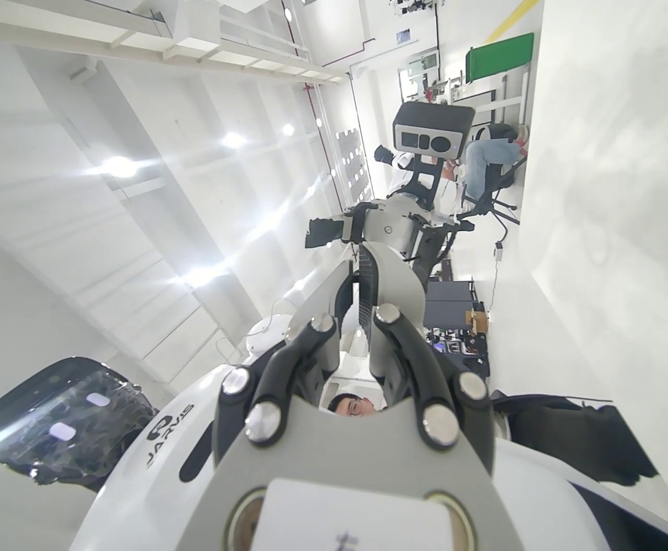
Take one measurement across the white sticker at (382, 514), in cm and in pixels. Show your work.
Actual span ≈ 3.6 cm
Edges: (261, 514), (449, 514)
Apparent span = 449 − 261 = 188 px
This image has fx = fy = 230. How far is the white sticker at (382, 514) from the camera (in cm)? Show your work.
Depth = focal length × actual span / apparent span = 230 × 3.6 / 188 = 4.4 cm
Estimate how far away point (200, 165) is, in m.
3.86
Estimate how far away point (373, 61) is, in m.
5.47
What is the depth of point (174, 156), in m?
3.55
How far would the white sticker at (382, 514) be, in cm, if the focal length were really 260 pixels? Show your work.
Depth = focal length × actual span / apparent span = 260 × 3.6 / 188 = 5.0 cm
